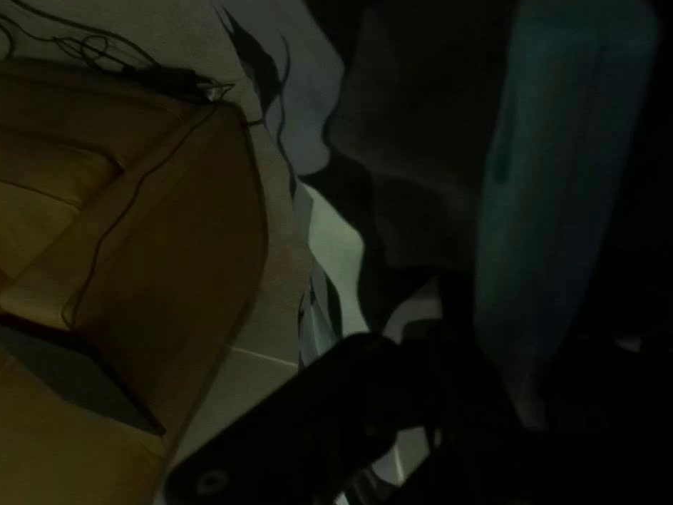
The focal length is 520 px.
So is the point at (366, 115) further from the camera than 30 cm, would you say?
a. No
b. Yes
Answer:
a
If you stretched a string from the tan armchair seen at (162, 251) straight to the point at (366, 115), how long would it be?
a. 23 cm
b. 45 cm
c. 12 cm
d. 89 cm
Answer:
d
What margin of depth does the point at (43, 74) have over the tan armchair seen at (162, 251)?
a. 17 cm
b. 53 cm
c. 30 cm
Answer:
a
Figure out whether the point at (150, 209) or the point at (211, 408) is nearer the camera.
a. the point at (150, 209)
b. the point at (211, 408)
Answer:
a
